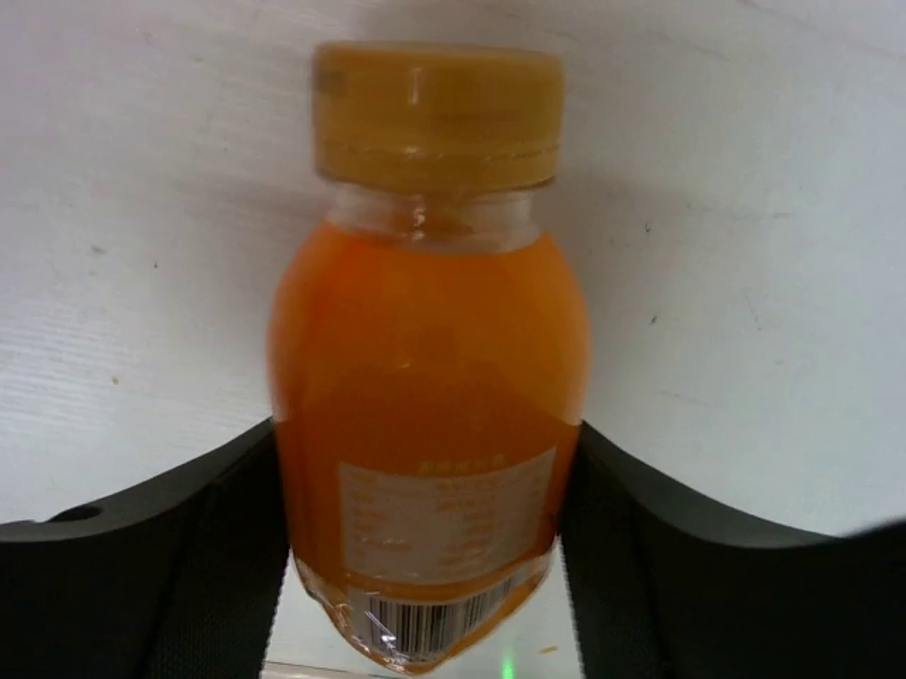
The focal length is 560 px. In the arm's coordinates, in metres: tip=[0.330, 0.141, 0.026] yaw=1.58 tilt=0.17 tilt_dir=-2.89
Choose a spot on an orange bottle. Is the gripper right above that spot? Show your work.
Orange bottle: at (429, 343)
Spot straight below the gripper: (430, 409)
Gap right in the picture ≈ 0.004 m
Gap up in the picture ≈ 0.052 m
Picture right, in the arm's axes = (cos(yaw), sin(yaw)) = (cos(1.58), sin(1.58)) = (-0.009, 1.000)
Picture up, in the arm's axes = (-sin(yaw), cos(yaw)) = (-1.000, -0.009)
Move = gap right · picture right + gap up · picture up = 0.004 · (-0.009, 1.000) + 0.052 · (-1.000, -0.009) = (-0.052, 0.004) m
Goal = tip + move = (0.330, 0.141) + (-0.052, 0.004) = (0.278, 0.145) m
Distance to move = √((-0.052)² + 0.004²) = 0.052 m
Lined up (within 0.02 m)? 0.052 ≥ 0.02, so no
